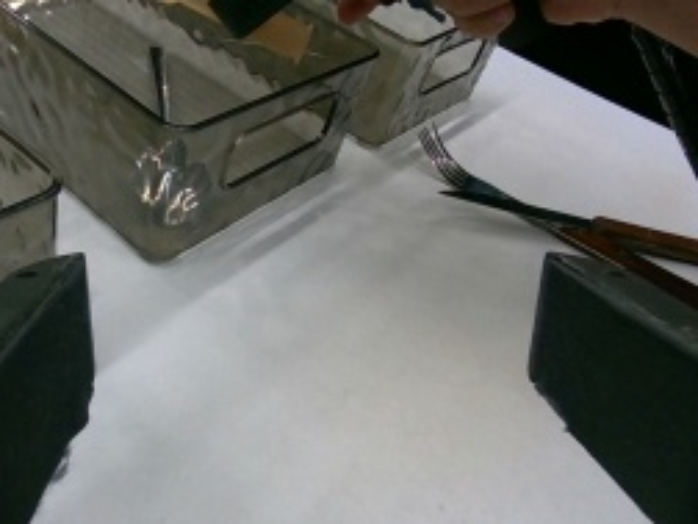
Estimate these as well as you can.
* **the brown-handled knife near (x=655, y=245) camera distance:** 397 millimeters
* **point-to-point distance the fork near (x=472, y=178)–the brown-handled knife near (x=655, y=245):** 116 millimeters
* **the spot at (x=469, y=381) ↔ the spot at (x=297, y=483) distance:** 99 millimeters
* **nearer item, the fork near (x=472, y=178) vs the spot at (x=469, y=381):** the spot at (x=469, y=381)
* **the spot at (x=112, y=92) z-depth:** 228 millimeters
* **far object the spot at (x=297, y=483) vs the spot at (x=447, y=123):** the spot at (x=447, y=123)
